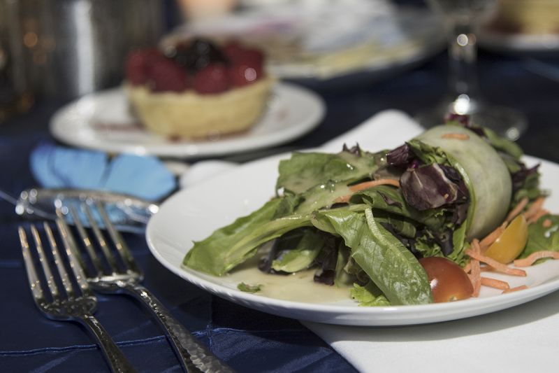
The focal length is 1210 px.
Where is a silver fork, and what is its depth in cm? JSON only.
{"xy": [73, 298], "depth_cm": 52.8}
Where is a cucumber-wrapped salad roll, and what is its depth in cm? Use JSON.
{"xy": [379, 213], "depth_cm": 50.9}
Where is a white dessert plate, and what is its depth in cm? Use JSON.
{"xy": [132, 137], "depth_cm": 80.3}
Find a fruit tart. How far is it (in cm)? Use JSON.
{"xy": [197, 89], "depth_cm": 78.5}
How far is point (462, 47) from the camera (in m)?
0.814
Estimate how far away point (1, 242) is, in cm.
61.3
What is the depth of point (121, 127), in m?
0.823
